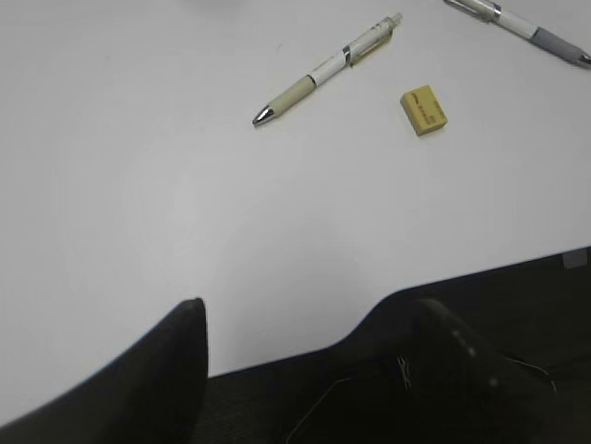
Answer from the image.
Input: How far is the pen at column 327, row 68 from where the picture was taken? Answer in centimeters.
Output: About 34.4 cm.
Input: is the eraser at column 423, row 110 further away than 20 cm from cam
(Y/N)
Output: Y.
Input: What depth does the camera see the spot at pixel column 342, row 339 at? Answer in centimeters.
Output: It's roughly 31.8 cm from the lens.
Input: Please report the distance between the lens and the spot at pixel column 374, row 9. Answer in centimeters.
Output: Close to 36.9 cm.
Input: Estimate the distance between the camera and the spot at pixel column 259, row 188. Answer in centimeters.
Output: Looks like 32.5 cm.
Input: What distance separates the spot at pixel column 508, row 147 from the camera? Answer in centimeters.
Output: Around 34.7 cm.
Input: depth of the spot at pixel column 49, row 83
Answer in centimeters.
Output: I'd estimate 33.3 cm.
